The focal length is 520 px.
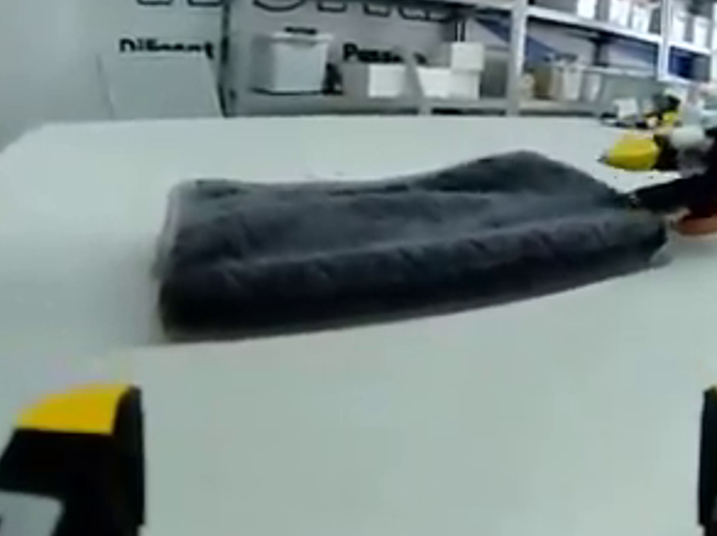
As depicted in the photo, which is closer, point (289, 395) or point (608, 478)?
point (608, 478)

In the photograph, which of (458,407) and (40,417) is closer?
(40,417)

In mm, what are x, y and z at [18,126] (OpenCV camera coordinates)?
(-2031, -677, 2450)

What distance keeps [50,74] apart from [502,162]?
2.948 m

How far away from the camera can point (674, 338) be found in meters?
0.263

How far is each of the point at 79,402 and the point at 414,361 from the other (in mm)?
183

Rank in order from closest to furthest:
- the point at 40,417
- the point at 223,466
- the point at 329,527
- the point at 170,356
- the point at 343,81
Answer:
the point at 40,417 → the point at 329,527 → the point at 223,466 → the point at 170,356 → the point at 343,81

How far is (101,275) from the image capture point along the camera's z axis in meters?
0.329

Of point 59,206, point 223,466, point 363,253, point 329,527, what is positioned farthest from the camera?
point 59,206

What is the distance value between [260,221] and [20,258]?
0.687 ft

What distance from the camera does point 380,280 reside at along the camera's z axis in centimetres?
29.6

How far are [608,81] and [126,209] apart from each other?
350.2 cm

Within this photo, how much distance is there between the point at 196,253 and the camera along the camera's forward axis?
10.92 inches

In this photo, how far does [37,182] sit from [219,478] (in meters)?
0.518

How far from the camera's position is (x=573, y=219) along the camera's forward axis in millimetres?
360

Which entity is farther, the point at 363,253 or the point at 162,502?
the point at 363,253

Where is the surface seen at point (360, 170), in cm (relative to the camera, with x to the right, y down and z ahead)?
(0.2, -12.8, 66.8)

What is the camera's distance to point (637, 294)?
1.048 ft

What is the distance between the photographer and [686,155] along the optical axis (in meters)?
0.398

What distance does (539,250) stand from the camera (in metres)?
0.329

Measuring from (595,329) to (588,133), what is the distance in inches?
40.66

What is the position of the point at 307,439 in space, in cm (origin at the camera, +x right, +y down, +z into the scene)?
(-2.3, 7.1, 20.4)

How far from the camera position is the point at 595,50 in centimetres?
360.7
